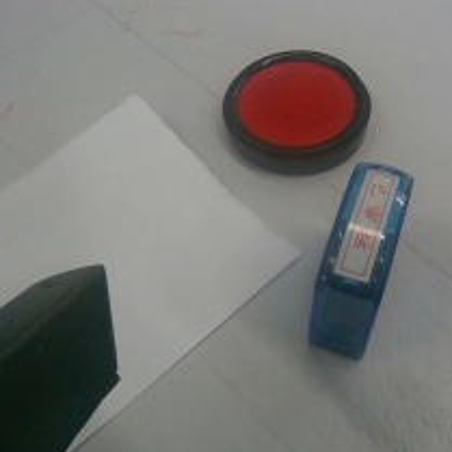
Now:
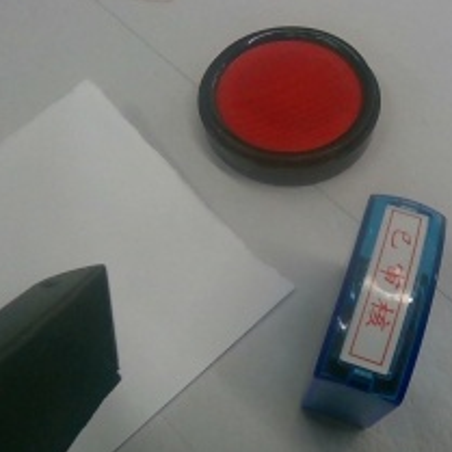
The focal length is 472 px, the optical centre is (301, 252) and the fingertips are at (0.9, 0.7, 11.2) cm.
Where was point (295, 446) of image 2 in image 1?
[303, 373]
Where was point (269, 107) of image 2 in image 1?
[280, 112]
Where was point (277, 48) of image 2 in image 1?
[287, 67]
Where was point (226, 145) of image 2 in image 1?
[245, 143]
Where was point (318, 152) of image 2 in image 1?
[320, 146]
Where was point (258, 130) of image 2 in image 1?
[271, 130]
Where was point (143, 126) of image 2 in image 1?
[179, 130]
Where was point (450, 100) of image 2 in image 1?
[430, 106]
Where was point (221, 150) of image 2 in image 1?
[241, 147]
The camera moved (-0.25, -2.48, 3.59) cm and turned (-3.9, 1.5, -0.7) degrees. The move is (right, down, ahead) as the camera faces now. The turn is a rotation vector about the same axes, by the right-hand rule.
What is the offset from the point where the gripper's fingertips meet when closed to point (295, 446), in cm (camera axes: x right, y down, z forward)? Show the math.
In image 1: (303, 373)
Lens distortion: small
Corrected for the turn = (303, 373) rotated by (3.9, -1.5, 0.7) degrees = (289, 339)
Disparity in y = 339 - 446 = -107 px
Pixels from centre = 339 - 252 = 87 px
Depth = (focal length * move down - pixels from centre * move ahead) / disparity = (472 * (-2.48) - 87 * 3.59) / (-107) = (-1170.56 - 312.33) / (-107) = -1482.89 / (-107) = 13.9 cm
Right of the camera = (x - centre x) * depth / focal length = (295 - 301) * 13.9 / 472 = -0.2 cm
Down from the camera = (y - centre y) * depth / focal length = (446 - 252) * 13.9 / 472 = 5.7 cm
Offset = (right, down, depth) - fingertips = (-0.2, 5.7, 13.9) - (0.9, 0.7, 11.2) = (-1.1, 5.0, 2.7) cm
Between the fingers? no
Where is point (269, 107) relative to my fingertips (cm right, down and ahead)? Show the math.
In image 1: (280, 112)
Lens distortion: small
Corrected for the turn = (280, 112) rotated by (3.9, -1.5, 0.7) degrees = (269, 76)
Disparity in y = 76 - 107 = -31 px
Pixels from centre = 76 - 252 = -176 px
Depth = (focal length * move down - pixels from centre * move ahead) / disparity = (472 * (-2.48) - (-176) * 3.59) / (-31) = (-1170.56 - (-631.84)) / (-31) = -538.72 / (-31) = 17.4 cm
Right of the camera = (x - centre x) * depth / focal length = (269 - 301) * 17.4 / 472 = -1.2 cm
Down from the camera = (y - centre y) * depth / focal length = (107 - 252) * 17.4 / 472 = -5.3 cm
Offset = (right, down, depth) - fingertips = (-1.2, -5.3, 17.4) - (0.9, 0.7, 11.2) = (-2.1, -6.0, 6.2) cm
Between the fingers? no
